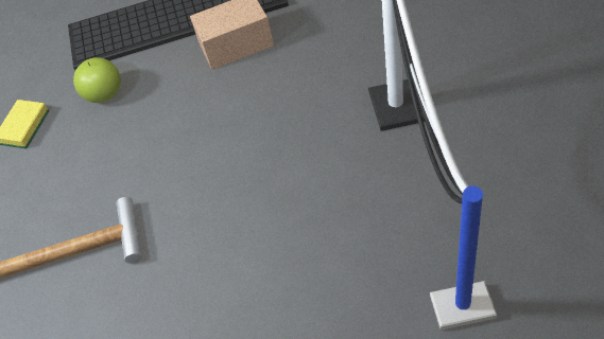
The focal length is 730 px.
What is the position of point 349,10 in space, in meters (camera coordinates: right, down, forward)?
(0.092, -0.309, 1.399)

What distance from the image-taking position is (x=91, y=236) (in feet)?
3.748

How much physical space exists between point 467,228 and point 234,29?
648mm

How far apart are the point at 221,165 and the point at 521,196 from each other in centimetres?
48.2

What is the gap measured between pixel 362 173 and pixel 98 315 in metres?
0.459

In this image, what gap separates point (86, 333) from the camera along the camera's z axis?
1.076m

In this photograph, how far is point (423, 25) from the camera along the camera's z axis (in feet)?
4.421

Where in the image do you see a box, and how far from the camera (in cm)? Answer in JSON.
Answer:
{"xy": [233, 30], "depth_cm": 130.2}

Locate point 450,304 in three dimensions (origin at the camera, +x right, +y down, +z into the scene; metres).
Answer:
(0.203, 0.185, 1.011)

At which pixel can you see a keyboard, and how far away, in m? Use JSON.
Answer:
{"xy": [168, 16], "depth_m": 1.434}

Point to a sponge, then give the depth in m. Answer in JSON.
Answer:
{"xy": [21, 124], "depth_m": 1.305}

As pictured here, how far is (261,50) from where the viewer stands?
1.366 m

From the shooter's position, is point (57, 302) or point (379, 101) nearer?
point (57, 302)

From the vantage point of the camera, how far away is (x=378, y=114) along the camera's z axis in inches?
48.04

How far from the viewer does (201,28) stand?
131.5 centimetres

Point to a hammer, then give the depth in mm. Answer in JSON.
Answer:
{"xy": [58, 251], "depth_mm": 1137}

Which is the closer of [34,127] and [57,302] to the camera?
[57,302]

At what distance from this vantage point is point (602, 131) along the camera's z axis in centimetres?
115.9

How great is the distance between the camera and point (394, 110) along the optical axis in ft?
4.006

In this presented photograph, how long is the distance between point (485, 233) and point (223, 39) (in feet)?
1.884
